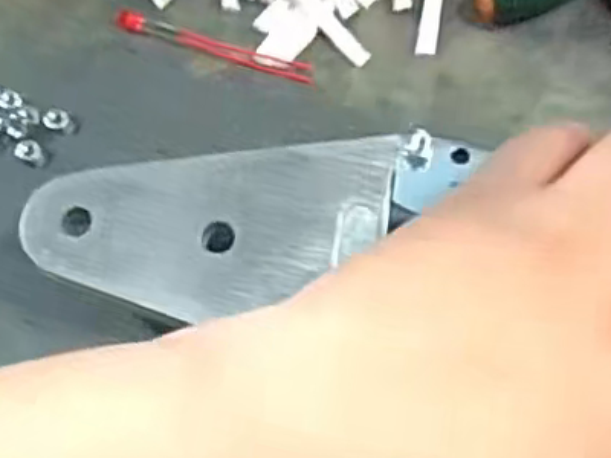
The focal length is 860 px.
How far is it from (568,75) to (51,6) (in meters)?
0.16

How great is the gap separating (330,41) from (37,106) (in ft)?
0.30

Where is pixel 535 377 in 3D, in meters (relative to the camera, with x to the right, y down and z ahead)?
(0.041, 0.027, 0.155)

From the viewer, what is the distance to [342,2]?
0.897 ft

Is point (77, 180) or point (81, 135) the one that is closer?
point (77, 180)

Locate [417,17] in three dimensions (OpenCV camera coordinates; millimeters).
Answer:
(35, -65, 272)

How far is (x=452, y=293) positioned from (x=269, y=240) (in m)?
0.07

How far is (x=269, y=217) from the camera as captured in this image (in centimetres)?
21.9

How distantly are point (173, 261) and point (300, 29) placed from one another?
0.10 metres

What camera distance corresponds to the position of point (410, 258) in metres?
0.17

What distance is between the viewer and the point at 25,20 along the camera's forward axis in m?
0.27

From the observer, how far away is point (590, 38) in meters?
0.27

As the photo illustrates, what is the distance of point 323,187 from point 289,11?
0.08 m

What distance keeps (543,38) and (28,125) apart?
0.16 metres

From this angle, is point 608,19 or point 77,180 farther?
point 608,19

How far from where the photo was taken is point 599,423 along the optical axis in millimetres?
154

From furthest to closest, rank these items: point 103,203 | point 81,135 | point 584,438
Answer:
point 81,135 → point 103,203 → point 584,438

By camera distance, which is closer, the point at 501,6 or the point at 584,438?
the point at 584,438

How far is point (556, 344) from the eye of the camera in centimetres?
15.8

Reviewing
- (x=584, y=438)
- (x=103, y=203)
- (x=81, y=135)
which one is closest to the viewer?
(x=584, y=438)

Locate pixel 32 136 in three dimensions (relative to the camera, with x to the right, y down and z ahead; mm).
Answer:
(-81, -28, 257)

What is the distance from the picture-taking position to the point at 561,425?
0.15m

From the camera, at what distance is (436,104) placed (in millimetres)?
265
